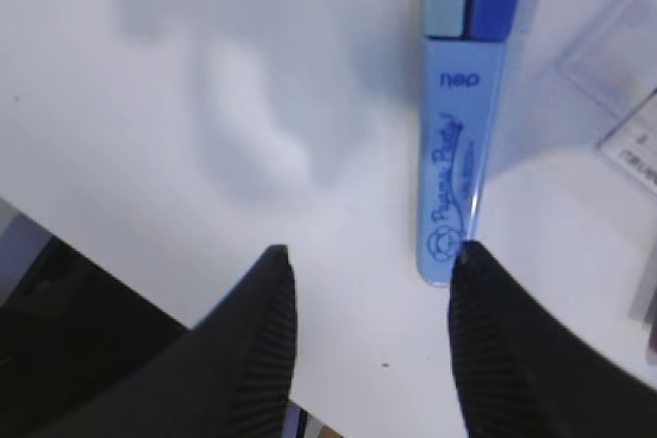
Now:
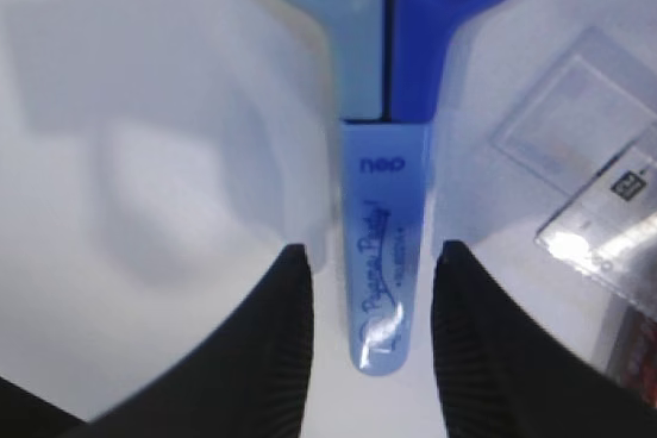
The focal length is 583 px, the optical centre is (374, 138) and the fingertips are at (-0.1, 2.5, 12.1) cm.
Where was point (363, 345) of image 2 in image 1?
[430, 256]
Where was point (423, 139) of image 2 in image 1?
[497, 58]
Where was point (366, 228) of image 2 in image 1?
[440, 140]
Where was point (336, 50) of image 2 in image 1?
out of view
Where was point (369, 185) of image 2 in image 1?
[446, 98]
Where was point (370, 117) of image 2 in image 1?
[452, 34]
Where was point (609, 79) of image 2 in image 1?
out of view
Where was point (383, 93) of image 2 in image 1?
[465, 12]
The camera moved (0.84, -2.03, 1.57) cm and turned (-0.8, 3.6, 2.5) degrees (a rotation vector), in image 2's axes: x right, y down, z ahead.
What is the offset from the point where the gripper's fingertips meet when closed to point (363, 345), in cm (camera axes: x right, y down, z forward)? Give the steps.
Same point in image 1: (430, 256)
Lens distortion: small
With the camera's turn undone = (430, 256) rotated by (0.8, -3.6, -2.5) degrees = (398, 245)
Parallax in y = 245 − 345 = -100 px
Pixels from centre = 245 − 138 = 107 px
Depth = (focal length × move down − pixels from centre × move ahead) ÷ parallax = (583 × (-2.03) − 107 × 1.57) ÷ (-100) = (-1183.49 − 167.99) ÷ (-100) = -1351.48 ÷ (-100) = 13.5 cm
Right of the camera = (x − centre x) × depth ÷ focal length = (363 − 374) × 13.5 ÷ 583 = -0.3 cm
Down from the camera = (y − centre y) × depth ÷ focal length = (345 − 138) × 13.5 ÷ 583 = 4.8 cm
From the fingertips = (right, down, depth) − fingertips = (-0.3, 4.8, 13.5) − (-0.1, 2.5, 12.1) = (-0.2, 2.3, 1.4) cm
Would closing now pinch that exact spot? no
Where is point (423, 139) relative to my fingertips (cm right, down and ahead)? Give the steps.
Same point in image 1: (497, 58)
Lens distortion: small
With the camera's turn undone = (497, 58) rotated by (0.8, -3.6, -2.5) degrees = (456, 46)
Parallax in y = 46 − 139 = -93 px
Pixels from centre = 46 − 138 = -92 px
Depth = (focal length × move down − pixels from centre × move ahead) ÷ parallax = (583 × (-2.03) − (-92) × 1.57) ÷ (-93) = (-1183.49 − (-144.44)) ÷ (-93) = -1039.05 ÷ (-93) = 11.2 cm
Right of the camera = (x − centre x) × depth ÷ focal length = (423 − 374) × 11.2 ÷ 583 = 0.9 cm
Down from the camera = (y − centre y) × depth ÷ focal length = (139 − 138) × 11.2 ÷ 583 = 0.0 cm
From the fingertips = (right, down, depth) − fingertips = (0.9, 0.0, 11.2) − (-0.1, 2.5, 12.1) = (1.0, -2.5, -0.9) cm
Would closing now pinch that exact spot? no
